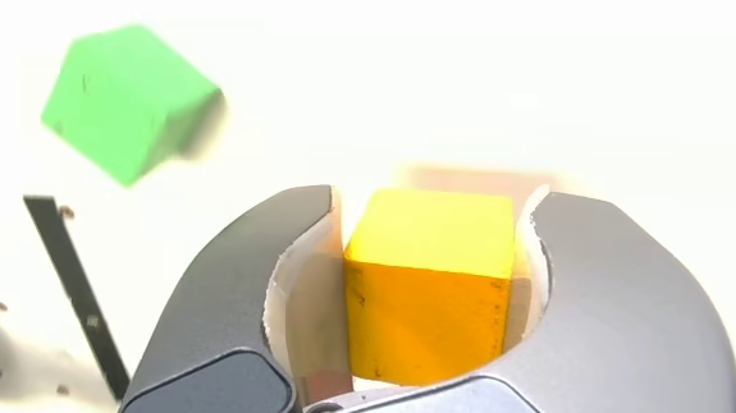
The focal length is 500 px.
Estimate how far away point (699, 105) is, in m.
0.165
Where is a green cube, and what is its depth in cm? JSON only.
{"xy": [127, 99], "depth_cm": 16.4}
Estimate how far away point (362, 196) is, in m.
0.210
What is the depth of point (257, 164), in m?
0.213
